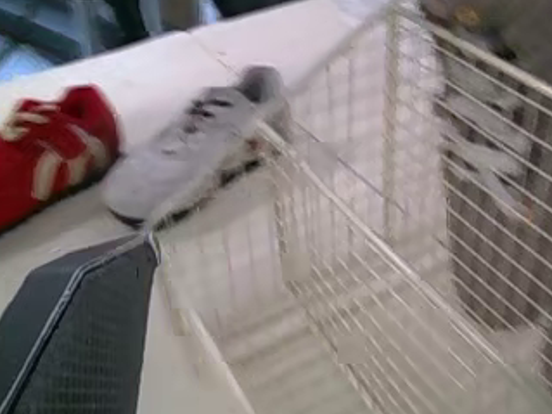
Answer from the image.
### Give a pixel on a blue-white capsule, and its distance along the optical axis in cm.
There isn't a blue-white capsule in this view.

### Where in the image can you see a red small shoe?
(9,167)

